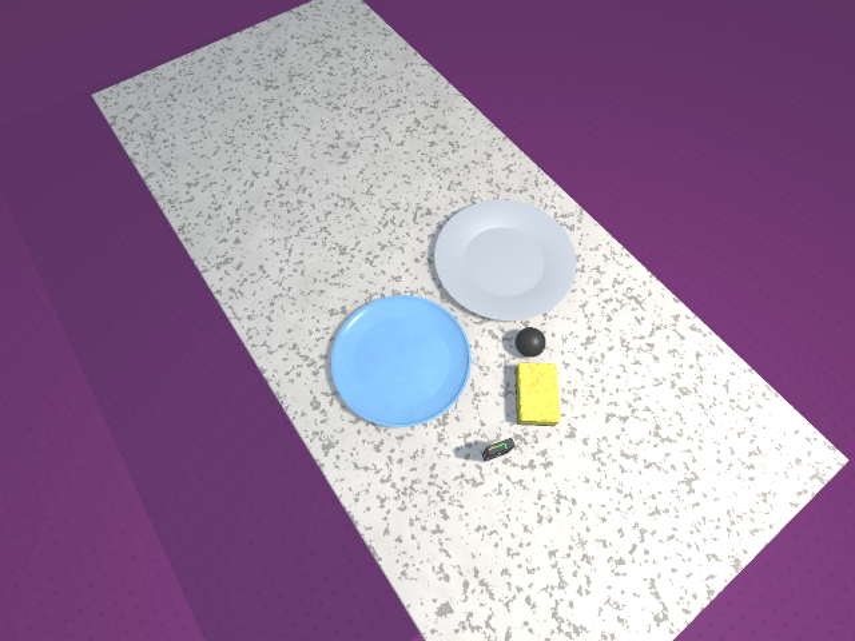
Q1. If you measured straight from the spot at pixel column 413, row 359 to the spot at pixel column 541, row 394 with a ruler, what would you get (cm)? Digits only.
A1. 19.6

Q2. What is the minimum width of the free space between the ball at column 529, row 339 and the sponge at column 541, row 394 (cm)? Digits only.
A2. 1.2

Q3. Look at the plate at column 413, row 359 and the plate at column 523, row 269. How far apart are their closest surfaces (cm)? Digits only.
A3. 2.1

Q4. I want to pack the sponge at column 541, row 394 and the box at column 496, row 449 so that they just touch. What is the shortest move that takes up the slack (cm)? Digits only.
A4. 3.7

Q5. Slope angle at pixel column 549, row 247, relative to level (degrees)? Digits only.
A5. 17

